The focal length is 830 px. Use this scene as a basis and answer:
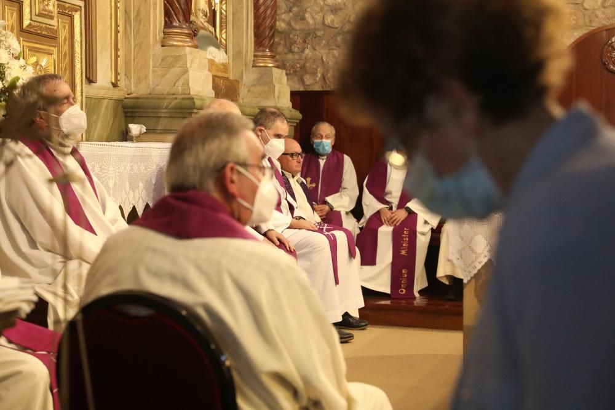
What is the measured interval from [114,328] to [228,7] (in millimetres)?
7044

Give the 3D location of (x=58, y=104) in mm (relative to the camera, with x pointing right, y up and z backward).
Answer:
(-1313, 529, -4355)

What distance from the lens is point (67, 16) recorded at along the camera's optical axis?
18.8 feet

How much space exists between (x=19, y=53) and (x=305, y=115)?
17.3ft

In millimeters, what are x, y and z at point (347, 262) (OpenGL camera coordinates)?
(315, -448, -6461)

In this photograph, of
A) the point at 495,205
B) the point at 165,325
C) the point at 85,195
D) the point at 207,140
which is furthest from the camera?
the point at 85,195

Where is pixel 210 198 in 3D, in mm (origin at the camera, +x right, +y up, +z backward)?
(-252, 16, -2135)

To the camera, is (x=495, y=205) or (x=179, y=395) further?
(x=179, y=395)

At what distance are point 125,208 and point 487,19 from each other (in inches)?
172

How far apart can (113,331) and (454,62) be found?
106 cm

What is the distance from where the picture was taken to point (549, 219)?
0.88 meters

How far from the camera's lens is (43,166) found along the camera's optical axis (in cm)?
410

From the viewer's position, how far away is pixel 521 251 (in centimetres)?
89

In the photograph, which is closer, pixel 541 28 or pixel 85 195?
pixel 541 28

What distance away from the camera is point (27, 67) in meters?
4.08

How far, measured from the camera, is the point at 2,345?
2875 mm

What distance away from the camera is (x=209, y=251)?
193 cm

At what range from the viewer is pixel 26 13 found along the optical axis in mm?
5230

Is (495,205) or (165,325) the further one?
(165,325)

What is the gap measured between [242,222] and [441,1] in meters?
1.45

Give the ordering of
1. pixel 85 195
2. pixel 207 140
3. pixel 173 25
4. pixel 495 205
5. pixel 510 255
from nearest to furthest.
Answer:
pixel 510 255 → pixel 495 205 → pixel 207 140 → pixel 85 195 → pixel 173 25

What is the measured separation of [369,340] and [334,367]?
4.06 metres

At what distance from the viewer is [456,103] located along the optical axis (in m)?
1.04
